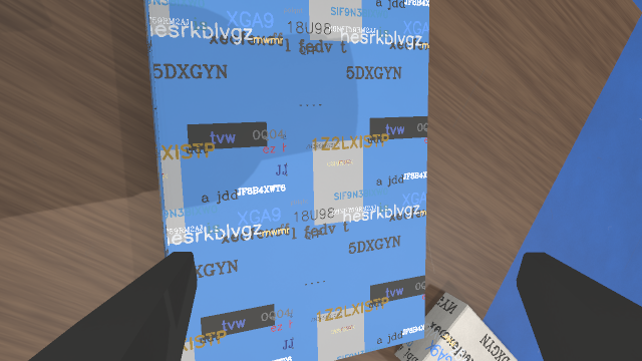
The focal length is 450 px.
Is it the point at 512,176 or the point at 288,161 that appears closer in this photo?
the point at 288,161

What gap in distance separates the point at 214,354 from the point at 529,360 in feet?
0.708

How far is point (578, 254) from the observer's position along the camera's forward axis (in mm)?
304

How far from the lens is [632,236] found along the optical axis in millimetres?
323

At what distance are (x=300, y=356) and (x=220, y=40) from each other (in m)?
0.147

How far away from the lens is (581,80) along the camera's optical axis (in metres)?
0.282

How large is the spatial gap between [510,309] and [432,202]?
0.319 ft

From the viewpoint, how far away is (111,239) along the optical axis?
19.2 centimetres

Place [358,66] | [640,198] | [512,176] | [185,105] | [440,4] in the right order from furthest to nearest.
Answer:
1. [640,198]
2. [512,176]
3. [440,4]
4. [358,66]
5. [185,105]

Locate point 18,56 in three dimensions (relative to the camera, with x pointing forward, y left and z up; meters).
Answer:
(0.170, 0.114, 0.046)

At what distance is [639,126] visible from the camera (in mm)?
310

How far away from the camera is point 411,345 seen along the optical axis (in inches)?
9.92

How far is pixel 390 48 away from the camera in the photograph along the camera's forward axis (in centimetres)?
21.0

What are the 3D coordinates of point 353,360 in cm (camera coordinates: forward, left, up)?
(24.7, -1.8, -9.8)

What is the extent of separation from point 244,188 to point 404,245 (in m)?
0.088

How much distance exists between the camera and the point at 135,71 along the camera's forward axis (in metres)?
0.186

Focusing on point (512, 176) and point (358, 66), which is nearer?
point (358, 66)

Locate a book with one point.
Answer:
(294, 170)
